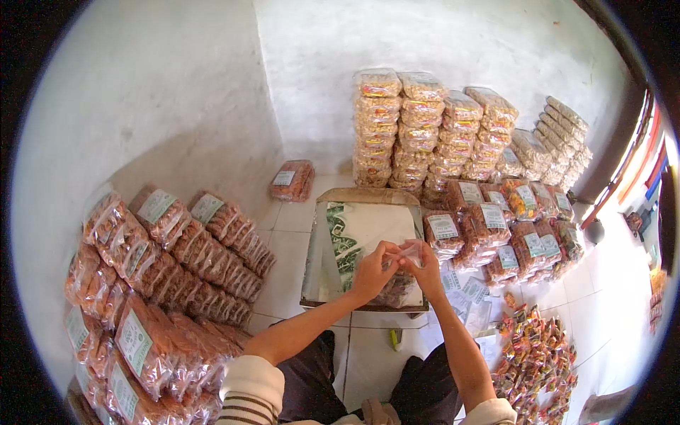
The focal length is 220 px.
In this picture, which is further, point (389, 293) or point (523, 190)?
point (523, 190)

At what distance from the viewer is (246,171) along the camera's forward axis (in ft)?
2.841

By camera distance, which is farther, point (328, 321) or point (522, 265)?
point (522, 265)

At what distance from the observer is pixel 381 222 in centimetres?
75.9

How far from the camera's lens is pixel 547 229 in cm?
64.9

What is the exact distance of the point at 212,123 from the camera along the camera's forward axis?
0.604m

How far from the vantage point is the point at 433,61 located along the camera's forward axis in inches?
26.72

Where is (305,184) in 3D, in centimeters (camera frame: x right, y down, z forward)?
(-19.2, -18.8, 110.3)

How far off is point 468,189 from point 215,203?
0.924m

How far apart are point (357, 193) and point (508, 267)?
67.4cm

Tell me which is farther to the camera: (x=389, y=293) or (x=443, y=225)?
(x=443, y=225)

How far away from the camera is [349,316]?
2.432 ft

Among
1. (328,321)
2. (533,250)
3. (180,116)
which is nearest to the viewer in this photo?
(328,321)

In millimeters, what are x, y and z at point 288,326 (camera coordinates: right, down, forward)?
(-89, 171, 316)

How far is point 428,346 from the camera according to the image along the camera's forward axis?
25.19 inches

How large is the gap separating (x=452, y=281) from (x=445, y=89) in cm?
73.5

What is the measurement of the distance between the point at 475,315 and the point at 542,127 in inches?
39.49

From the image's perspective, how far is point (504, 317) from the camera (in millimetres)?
638

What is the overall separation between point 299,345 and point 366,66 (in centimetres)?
97.9

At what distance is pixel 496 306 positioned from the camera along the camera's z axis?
0.688 metres

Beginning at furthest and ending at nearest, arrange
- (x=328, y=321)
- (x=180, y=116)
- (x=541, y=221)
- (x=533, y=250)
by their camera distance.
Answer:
1. (x=541, y=221)
2. (x=533, y=250)
3. (x=180, y=116)
4. (x=328, y=321)

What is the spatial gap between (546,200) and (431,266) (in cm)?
84.2

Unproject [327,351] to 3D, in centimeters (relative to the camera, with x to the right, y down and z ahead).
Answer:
(-5.4, 44.7, 64.8)
